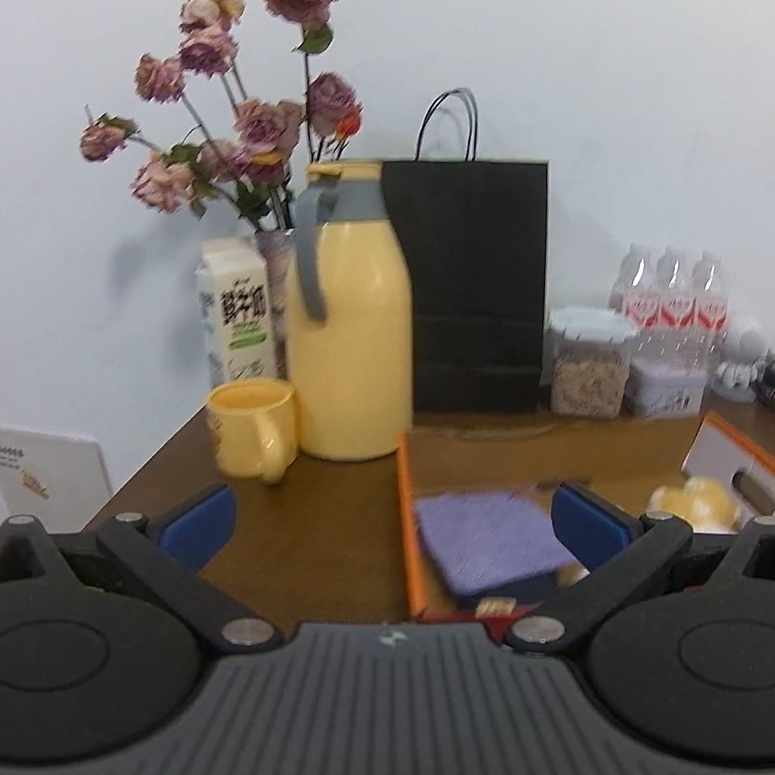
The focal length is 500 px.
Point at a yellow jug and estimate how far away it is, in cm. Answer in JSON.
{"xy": [348, 275], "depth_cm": 48.3}
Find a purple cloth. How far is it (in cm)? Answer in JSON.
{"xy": [492, 540], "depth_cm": 35.4}
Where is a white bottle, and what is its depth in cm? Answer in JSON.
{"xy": [636, 296], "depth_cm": 66.6}
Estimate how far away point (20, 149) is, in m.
0.710
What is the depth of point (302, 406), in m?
0.536
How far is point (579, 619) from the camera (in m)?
0.062
